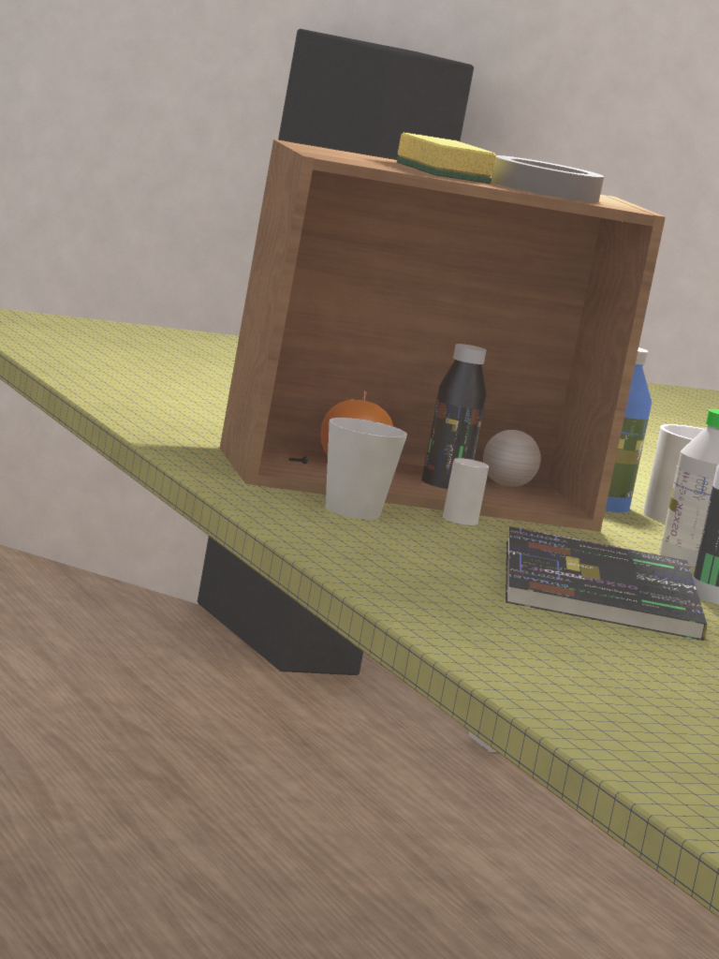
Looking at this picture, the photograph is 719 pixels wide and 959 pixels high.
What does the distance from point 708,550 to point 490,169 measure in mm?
429

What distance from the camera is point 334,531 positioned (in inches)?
86.84

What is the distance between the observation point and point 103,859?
3.833 meters

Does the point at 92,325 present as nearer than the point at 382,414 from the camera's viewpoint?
No

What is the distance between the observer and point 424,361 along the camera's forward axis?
250.4cm

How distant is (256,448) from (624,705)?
0.619 meters

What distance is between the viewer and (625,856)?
169.17 inches

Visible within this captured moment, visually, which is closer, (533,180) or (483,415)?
(533,180)

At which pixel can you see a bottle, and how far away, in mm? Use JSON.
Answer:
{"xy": [456, 415], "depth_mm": 2421}

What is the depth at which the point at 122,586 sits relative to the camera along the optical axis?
545.6cm

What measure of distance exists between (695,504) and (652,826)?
31.37 inches

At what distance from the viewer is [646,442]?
118.02 inches

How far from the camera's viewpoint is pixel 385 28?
511.3 centimetres

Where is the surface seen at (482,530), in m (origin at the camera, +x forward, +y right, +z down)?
(2.325, 0.113, 0.047)

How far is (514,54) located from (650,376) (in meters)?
0.690

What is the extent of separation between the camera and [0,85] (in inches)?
216.74

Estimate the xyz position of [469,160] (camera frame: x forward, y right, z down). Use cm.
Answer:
(235.7, 10.2, -29.7)
